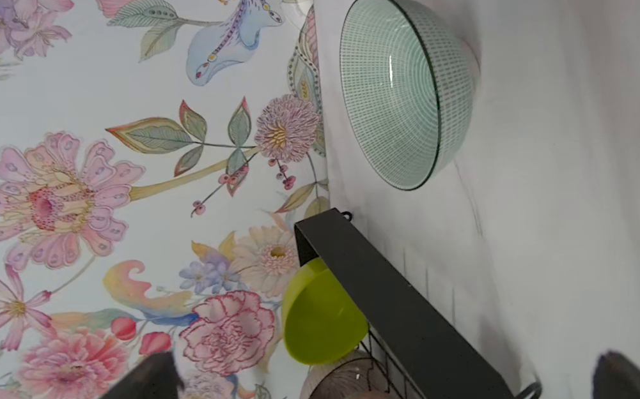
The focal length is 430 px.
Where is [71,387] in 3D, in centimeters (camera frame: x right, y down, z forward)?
(-30.4, 21.4, 62.6)

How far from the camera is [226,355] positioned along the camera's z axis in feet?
2.355

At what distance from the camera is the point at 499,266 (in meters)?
0.294

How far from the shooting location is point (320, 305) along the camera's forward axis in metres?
0.505

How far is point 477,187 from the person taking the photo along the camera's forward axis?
290 millimetres

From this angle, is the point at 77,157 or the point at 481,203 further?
the point at 77,157

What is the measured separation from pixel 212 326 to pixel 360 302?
1.223 ft

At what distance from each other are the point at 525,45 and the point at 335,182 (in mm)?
346

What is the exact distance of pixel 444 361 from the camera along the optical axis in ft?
0.988

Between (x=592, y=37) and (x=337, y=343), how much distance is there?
412mm

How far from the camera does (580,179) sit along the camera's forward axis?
209 mm

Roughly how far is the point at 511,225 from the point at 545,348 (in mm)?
79

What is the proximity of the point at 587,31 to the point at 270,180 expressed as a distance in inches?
18.30

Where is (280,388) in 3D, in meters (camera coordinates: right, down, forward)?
(-0.060, 0.298, 0.807)

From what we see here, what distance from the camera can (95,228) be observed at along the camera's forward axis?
53.8 centimetres

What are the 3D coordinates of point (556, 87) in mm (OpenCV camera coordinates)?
(123, -54, 203)

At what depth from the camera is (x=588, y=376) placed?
0.825ft

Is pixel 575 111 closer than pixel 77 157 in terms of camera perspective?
Yes

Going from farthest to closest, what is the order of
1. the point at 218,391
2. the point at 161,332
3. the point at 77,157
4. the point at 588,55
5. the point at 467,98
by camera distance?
the point at 218,391 > the point at 161,332 > the point at 77,157 > the point at 467,98 > the point at 588,55

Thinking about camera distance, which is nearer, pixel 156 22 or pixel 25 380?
pixel 156 22

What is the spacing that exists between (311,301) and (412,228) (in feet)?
0.519

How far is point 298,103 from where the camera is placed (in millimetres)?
557

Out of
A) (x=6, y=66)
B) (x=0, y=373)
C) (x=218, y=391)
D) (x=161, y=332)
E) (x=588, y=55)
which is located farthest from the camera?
(x=218, y=391)
